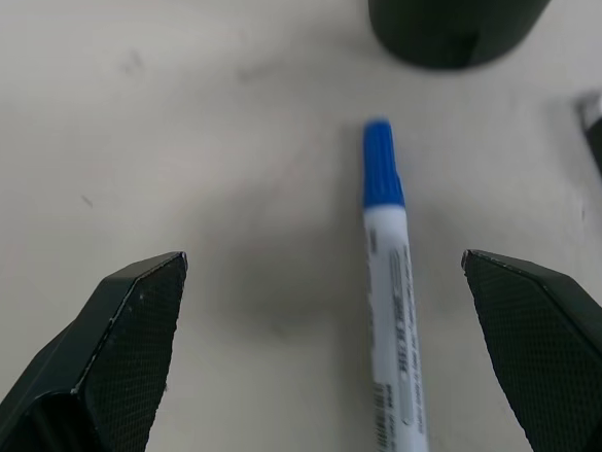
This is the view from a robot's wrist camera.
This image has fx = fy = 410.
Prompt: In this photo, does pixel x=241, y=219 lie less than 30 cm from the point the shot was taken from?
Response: yep

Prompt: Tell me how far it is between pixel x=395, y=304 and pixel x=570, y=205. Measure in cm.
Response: 6.7 cm

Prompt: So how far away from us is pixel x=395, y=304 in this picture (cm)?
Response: 12.1 cm

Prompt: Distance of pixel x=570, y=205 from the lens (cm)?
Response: 13.2 cm

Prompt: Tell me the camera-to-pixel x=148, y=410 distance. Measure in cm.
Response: 7.4 cm

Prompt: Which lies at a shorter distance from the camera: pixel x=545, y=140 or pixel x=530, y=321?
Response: pixel x=530, y=321

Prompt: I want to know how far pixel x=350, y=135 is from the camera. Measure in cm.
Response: 15.0 cm

